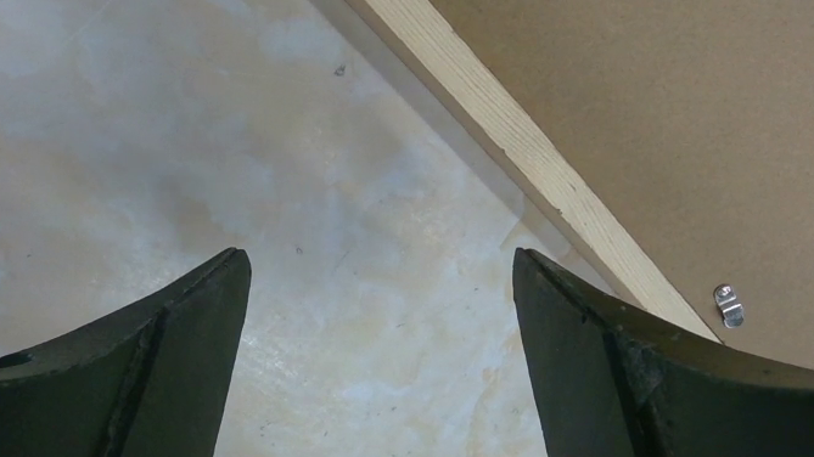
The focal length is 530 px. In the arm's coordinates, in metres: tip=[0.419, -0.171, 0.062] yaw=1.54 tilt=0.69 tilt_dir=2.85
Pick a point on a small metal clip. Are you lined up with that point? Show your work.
Small metal clip: at (730, 308)
Spot straight below the gripper: (355, 221)
Error right in the picture: about 0.168 m
Error up in the picture: about -0.048 m
Picture right, in the arm's axes = (cos(yaw), sin(yaw)) = (cos(1.54), sin(1.54)) = (0.031, 1.000)
Picture up, in the arm's axes = (-sin(yaw), cos(yaw)) = (-1.000, 0.031)
Move = error right * picture right + error up * picture up = 0.168 * (0.031, 1.000) + (-0.048) * (-1.000, 0.031) = (0.053, 0.167) m
New position = tip + move = (0.419, -0.171) + (0.053, 0.167) = (0.472, -0.004) m
Distance to move = sqrt(0.053^2 + 0.167^2) = 0.175 m
Lined up (within 0.02 m)? 0.175 >= 0.02, so no
